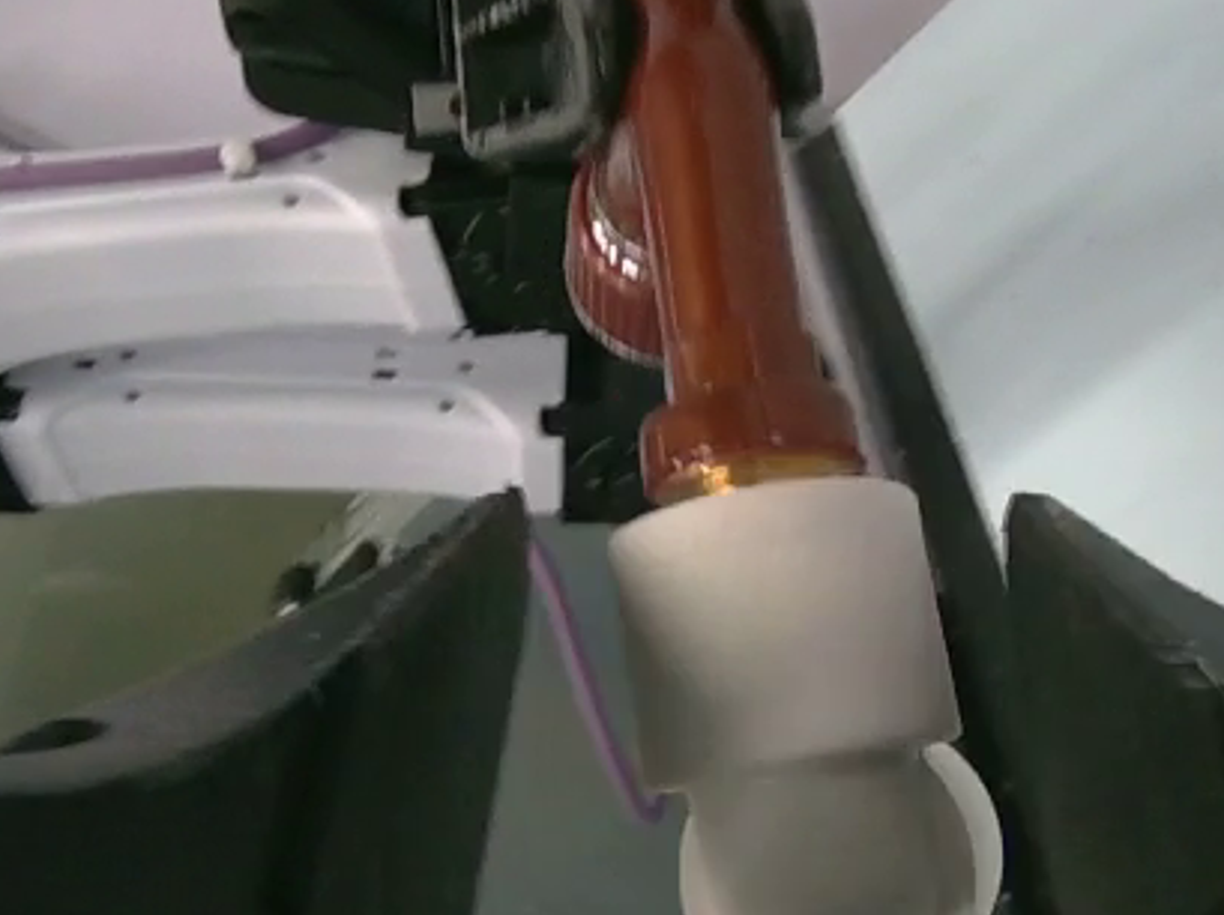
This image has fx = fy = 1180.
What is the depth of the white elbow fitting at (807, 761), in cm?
12.3
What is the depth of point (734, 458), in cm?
13.2
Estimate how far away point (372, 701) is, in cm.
9.1
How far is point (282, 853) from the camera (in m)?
0.07
